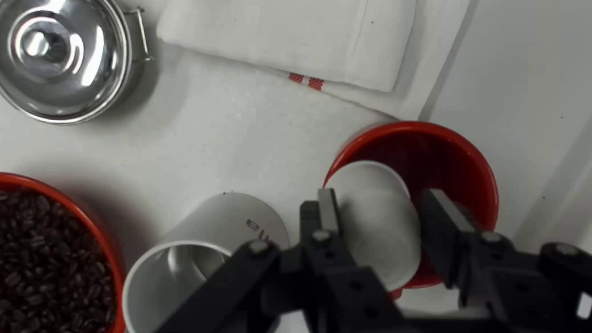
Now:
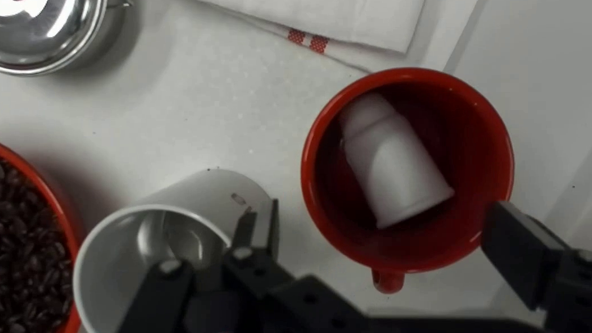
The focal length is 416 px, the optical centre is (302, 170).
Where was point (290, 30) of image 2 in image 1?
[290, 73]
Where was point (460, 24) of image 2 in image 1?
[439, 62]
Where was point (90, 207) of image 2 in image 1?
[125, 231]
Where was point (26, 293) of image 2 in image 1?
[73, 305]
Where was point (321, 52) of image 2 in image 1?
[319, 89]
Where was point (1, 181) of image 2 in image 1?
[47, 212]
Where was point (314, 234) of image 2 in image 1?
hidden
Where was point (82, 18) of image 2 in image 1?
[111, 73]
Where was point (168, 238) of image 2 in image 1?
[193, 254]
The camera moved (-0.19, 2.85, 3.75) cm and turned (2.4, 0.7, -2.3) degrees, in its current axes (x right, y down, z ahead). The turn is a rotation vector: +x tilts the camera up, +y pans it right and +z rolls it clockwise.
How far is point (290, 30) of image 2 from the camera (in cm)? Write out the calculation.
Same point in image 1: (290, 73)
Lens distortion: small
Corrected for the turn = (290, 73) rotated by (-2.4, -0.7, 2.3) degrees = (289, 91)
Disparity in y = 91 - 30 = 61 px
Pixels from centre = 91 - 170 = -79 px
Depth = (focal length · move down - pixels from centre · move ahead) / disparity = (416 · 2.85 - (-79) · 3.75) / 61 = (1185.6 - (-296.25)) / 61 = 1481.85 / 61 = 24.3 cm
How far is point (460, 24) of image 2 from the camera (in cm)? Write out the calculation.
Same point in image 1: (439, 62)
Lens distortion: small
Corrected for the turn = (439, 62) rotated by (-2.4, -0.7, 2.3) degrees = (436, 86)
Disparity in y = 86 - 24 = 62 px
Pixels from centre = 86 - 170 = -84 px
Depth = (focal length · move down - pixels from centre · move ahead) / disparity = (416 · 2.85 - (-84) · 3.75) / 62 = (1185.6 - (-315)) / 62 = 1500.6 / 62 = 24.2 cm
